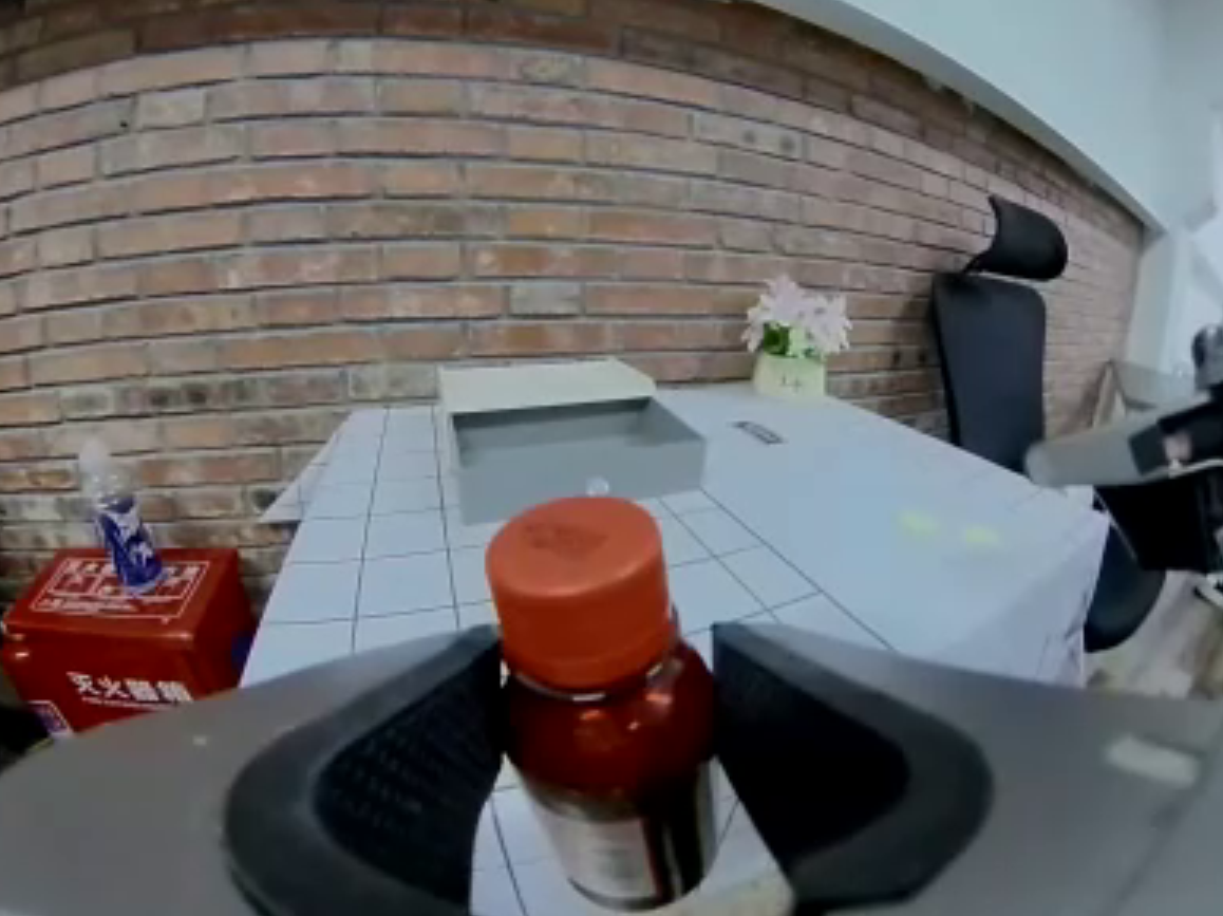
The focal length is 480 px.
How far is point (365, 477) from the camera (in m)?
0.479
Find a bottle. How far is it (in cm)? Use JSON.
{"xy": [603, 698], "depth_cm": 8.7}
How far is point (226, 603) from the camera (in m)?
0.596
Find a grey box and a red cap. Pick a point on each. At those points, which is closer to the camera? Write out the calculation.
Grey box: pixel (625, 454), depth ≈ 43.1 cm
Red cap: pixel (575, 575), depth ≈ 8.4 cm
Comparison: 8.4 < 43.1
Answer: red cap
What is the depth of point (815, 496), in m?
0.465
